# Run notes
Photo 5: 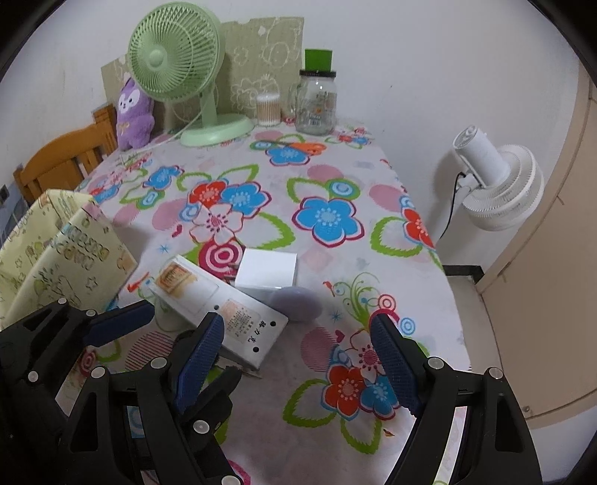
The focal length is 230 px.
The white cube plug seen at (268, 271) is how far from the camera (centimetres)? 17.9 centimetres.
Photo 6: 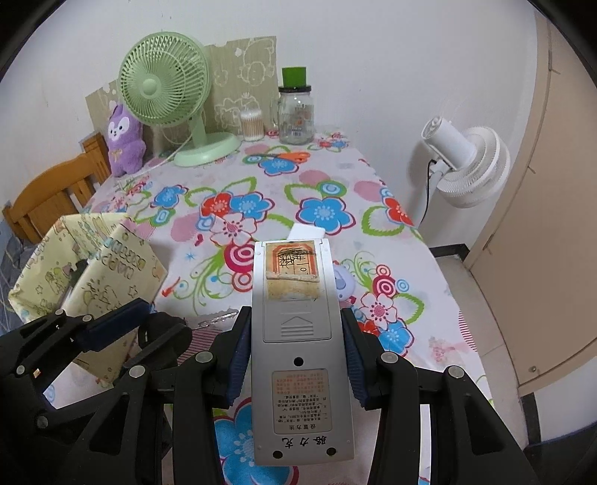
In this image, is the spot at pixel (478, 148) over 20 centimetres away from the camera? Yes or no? Yes.
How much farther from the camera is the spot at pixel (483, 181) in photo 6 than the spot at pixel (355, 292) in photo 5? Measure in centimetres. 22.2 centimetres.
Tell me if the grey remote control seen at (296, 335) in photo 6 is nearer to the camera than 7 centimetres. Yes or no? No.
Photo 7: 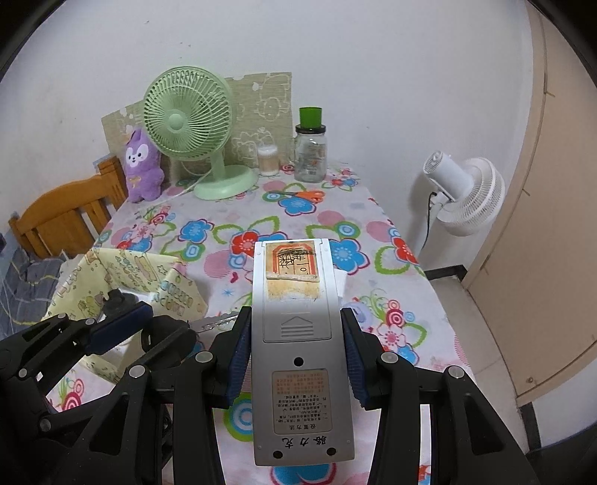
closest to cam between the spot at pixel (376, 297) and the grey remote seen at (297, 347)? The grey remote seen at (297, 347).
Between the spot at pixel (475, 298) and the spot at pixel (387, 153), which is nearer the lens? The spot at pixel (387, 153).
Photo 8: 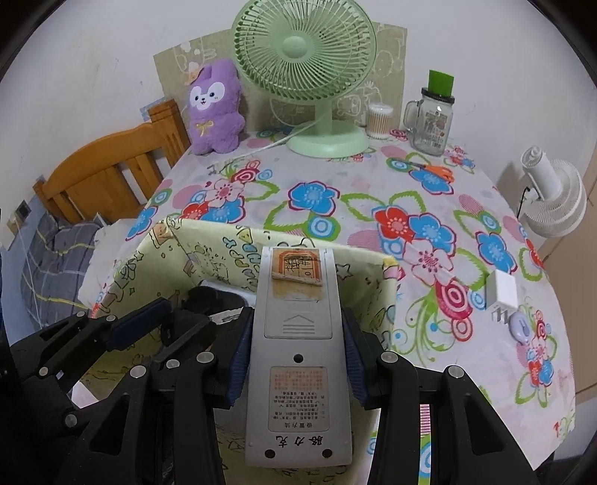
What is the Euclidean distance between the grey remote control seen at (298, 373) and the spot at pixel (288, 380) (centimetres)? 0.5 centimetres.
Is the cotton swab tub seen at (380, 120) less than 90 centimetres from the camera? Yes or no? Yes.
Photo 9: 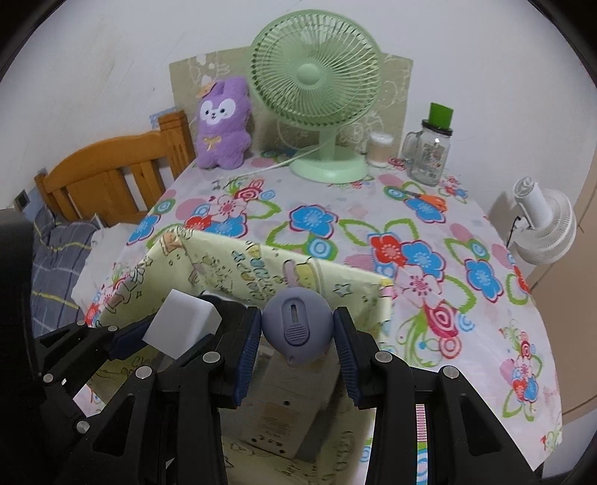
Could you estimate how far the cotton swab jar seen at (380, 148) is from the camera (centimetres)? 45.6 centimetres.
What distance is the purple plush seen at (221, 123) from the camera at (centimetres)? 41.2 centimetres.
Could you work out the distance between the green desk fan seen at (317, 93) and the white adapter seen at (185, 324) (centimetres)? 33.0 centimetres.
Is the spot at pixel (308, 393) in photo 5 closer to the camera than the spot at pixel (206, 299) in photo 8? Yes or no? Yes.
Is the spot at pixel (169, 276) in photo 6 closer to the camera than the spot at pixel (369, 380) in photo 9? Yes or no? No.
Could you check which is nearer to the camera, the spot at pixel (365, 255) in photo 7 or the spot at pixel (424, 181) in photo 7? The spot at pixel (365, 255) in photo 7.
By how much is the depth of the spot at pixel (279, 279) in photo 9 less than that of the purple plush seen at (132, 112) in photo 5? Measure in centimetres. 19.6 centimetres.
